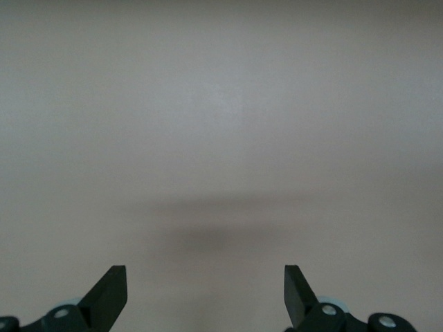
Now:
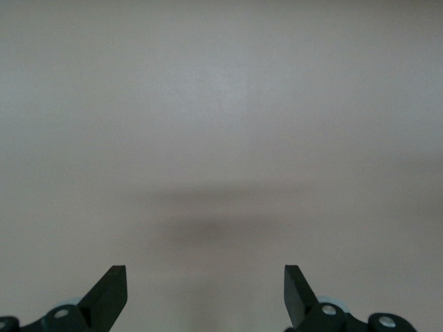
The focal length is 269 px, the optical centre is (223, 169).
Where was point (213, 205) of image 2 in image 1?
[211, 220]
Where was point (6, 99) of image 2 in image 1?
[5, 117]
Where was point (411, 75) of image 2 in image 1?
[404, 87]
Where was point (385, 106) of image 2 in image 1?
[379, 118]
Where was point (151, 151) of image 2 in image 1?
[149, 166]
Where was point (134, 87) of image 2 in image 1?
[131, 103]
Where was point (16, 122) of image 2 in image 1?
[14, 139]
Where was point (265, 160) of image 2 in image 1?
[262, 174]
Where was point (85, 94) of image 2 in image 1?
[83, 111]
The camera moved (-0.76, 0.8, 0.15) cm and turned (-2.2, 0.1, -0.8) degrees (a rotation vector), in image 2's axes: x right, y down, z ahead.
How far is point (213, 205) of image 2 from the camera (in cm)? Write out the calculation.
Match in image 1: (211, 220)
Lens distortion: small
Corrected for the turn = (211, 220) rotated by (2.2, -0.1, 0.8) degrees = (210, 209)
Parallax in y = 209 - 205 = 4 px, too small to triangulate
Estimated depth ≈ 60.9 cm
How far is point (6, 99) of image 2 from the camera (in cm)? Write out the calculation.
Match in image 1: (5, 117)
Lens distortion: small
Corrected for the turn = (5, 117) rotated by (2.2, -0.1, 0.8) degrees = (3, 103)
Parallax in y = 103 - 99 = 4 px, too small to triangulate
Estimated depth ≈ 57.4 cm
